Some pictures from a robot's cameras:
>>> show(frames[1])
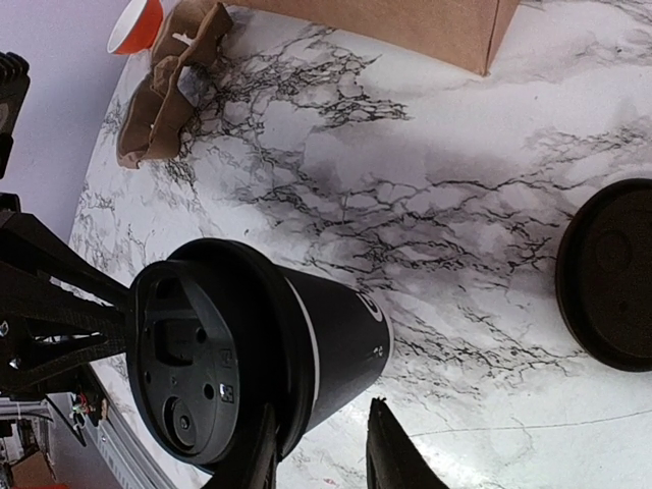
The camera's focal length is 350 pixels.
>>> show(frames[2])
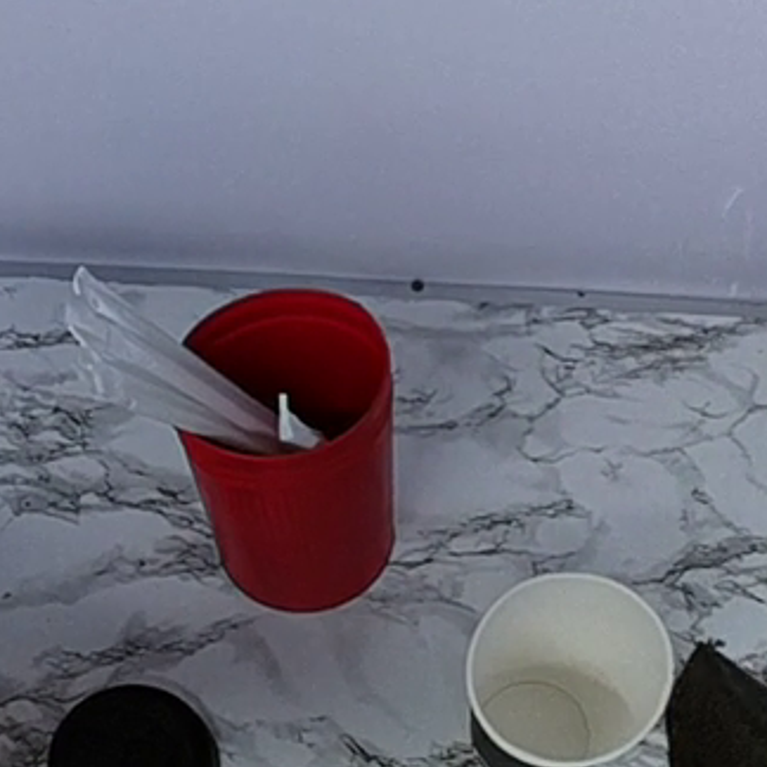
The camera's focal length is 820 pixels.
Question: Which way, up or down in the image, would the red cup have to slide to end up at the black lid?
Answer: Down.

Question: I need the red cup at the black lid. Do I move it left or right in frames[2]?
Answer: Left.

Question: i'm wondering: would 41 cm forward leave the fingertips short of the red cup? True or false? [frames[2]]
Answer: False.

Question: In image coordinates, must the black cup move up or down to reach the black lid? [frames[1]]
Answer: Up.

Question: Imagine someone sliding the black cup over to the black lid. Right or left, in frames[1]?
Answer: Right.

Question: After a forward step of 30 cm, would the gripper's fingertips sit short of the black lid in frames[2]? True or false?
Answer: False.

